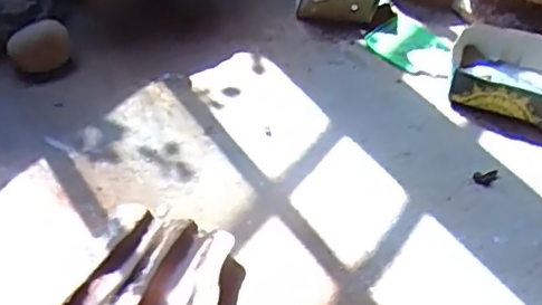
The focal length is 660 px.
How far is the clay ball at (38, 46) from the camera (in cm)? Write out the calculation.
Opposite edges: (6, 46), (70, 46)
Physical size ≈ 11.6 cm
Size in the image = 70 − 6 = 64 px
Depth = focal length × physical size ÷ size in the image = 660 × 11.6 ÷ 64 = 119.6 cm
